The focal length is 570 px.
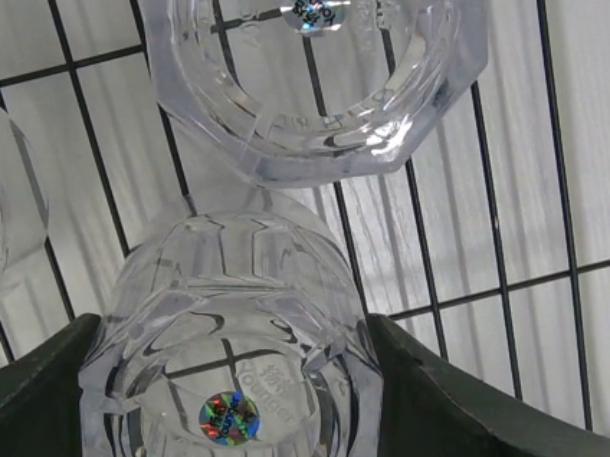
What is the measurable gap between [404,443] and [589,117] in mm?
174

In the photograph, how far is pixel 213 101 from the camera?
10.7 centimetres

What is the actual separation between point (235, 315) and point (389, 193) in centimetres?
12.3

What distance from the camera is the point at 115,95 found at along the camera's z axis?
7.95 inches

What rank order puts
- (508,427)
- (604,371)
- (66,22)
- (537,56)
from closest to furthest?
(508,427) < (66,22) < (537,56) < (604,371)

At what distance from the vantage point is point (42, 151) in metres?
0.202

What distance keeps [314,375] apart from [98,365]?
4.3 cm

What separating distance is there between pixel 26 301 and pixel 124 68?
0.098m

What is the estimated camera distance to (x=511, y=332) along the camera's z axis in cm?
23.6

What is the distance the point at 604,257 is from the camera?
0.785 feet

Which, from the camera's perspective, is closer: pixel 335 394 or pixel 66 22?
pixel 335 394

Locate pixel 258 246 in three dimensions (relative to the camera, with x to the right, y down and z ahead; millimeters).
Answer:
(-11, 4, 128)

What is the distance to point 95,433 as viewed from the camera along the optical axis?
0.109 meters

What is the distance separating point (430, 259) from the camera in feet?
0.742

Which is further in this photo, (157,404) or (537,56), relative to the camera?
(537,56)

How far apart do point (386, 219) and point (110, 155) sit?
0.352 feet

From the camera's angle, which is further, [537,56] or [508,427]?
[537,56]

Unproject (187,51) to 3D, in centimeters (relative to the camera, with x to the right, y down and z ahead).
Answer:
(-2.2, -3.3, 10.4)

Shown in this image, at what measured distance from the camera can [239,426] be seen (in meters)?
0.117

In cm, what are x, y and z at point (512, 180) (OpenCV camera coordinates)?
(8.0, -1.8, 22.7)

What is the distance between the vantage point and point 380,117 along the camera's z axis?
0.364 feet

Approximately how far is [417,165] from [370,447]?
0.128 meters

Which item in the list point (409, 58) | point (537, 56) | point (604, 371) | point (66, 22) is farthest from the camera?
point (604, 371)
